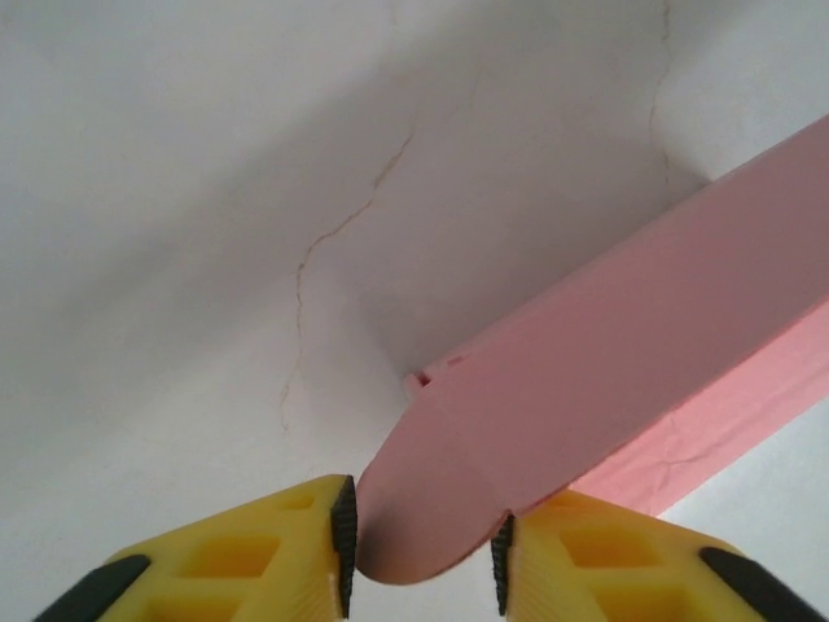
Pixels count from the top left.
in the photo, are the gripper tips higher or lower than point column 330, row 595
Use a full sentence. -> The gripper tips are higher in the photo.
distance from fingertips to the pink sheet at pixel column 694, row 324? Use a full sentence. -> Measured at the fingertips, my distance to the pink sheet at pixel column 694, row 324 is 5.6 centimeters.
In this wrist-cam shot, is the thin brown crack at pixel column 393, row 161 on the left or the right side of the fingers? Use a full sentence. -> The side of the gripper that the thin brown crack at pixel column 393, row 161 is on is the left.
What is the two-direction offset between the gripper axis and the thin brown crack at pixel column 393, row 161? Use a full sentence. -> In the gripper's own frame, pointing the fingers straight at the thin brown crack at pixel column 393, row 161 calls for a shift of 1.1 centimeters to the left and 3.7 centimeters up.
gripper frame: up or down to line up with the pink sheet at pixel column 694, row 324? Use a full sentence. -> To aim directly at the pink sheet at pixel column 694, row 324, the end effector must shift, in its own frame, up.
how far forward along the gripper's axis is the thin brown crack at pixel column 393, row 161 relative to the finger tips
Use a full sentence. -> The forward offset of the thin brown crack at pixel column 393, row 161 from the gripper's fingertips along the gripper's axis is 14.1 centimeters.
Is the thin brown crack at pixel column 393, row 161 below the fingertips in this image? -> No.
